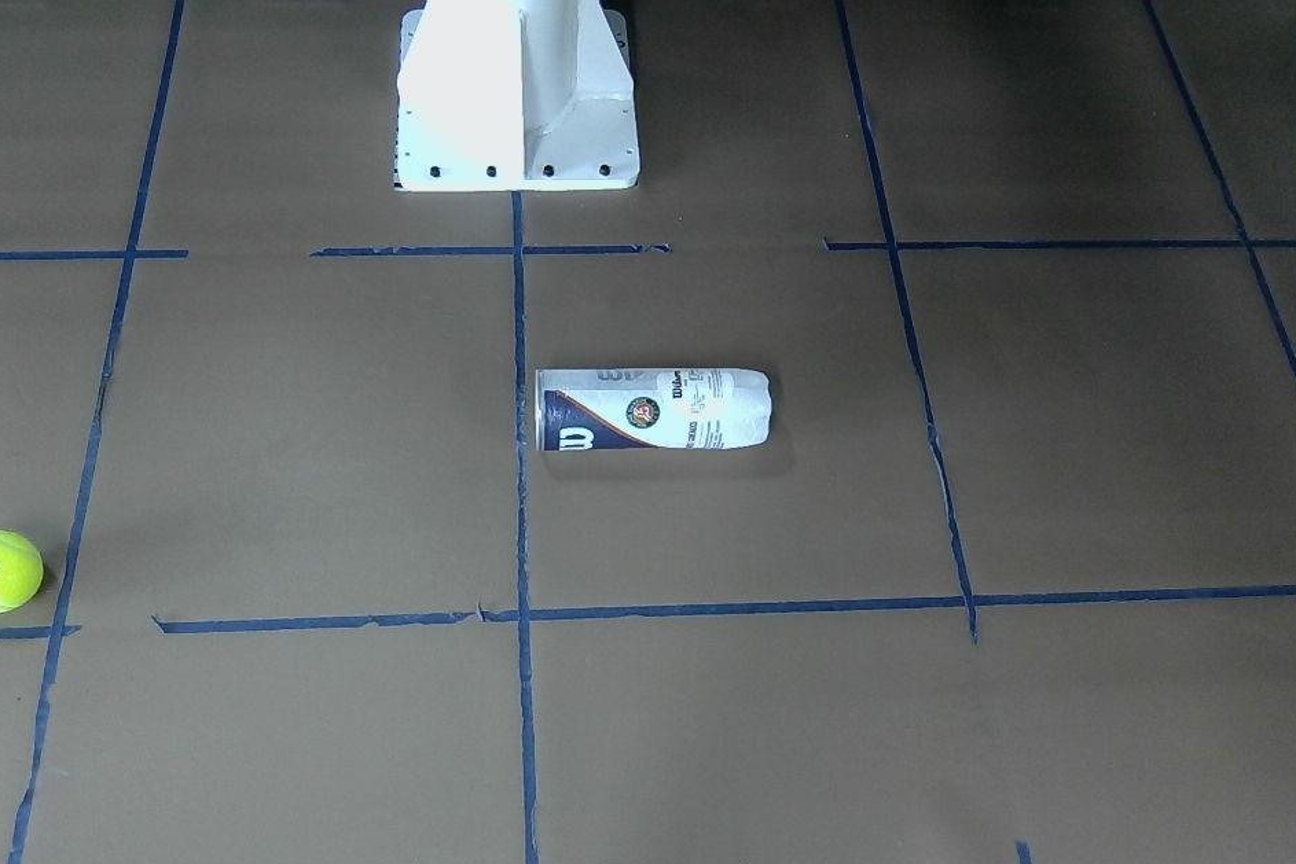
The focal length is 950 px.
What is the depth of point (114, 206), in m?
1.00
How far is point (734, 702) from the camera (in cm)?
81.0
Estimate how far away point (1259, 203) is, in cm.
106.9
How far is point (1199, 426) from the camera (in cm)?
94.5
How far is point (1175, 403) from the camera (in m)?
0.96
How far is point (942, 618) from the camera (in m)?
0.85
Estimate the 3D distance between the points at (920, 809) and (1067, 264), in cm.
61.0
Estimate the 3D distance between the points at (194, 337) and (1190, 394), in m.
1.00
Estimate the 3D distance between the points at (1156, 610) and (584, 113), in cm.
76.8
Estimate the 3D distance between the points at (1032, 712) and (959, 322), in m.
0.40
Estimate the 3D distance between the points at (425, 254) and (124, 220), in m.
0.32
